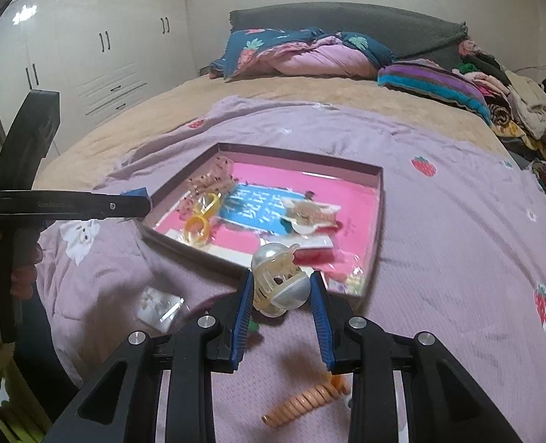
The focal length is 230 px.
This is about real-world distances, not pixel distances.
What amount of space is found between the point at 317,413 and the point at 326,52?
4.699 feet

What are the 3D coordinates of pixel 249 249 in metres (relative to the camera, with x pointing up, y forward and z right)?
(-0.034, 0.277, -0.028)

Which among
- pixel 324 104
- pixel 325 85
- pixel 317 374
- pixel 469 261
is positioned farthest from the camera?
pixel 325 85

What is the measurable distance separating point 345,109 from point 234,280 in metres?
0.585

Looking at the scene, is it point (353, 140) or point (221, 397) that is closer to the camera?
point (221, 397)

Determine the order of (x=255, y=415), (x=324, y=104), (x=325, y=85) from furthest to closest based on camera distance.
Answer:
(x=325, y=85) → (x=324, y=104) → (x=255, y=415)

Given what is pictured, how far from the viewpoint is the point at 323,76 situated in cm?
110.9

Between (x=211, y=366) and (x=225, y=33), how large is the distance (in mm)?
2888

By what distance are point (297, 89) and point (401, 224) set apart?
2.745 feet

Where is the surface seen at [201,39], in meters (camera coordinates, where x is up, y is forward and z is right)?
(2.184, 2.064, -0.882)

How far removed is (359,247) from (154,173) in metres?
0.421

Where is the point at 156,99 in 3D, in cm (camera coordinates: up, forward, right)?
(76.3, 118.3, -73.5)

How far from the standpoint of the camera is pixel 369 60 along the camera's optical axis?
0.960 meters

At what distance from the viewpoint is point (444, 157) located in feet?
1.326

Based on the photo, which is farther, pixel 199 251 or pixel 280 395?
pixel 199 251

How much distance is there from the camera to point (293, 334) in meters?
0.202

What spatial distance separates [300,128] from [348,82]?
2.429ft

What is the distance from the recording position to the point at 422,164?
0.386 m

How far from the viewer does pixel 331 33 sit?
105.1 cm

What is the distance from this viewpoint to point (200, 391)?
0.045 m

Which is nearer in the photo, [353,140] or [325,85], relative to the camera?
[353,140]

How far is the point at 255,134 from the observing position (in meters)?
0.506

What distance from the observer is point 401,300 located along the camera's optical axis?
0.676ft
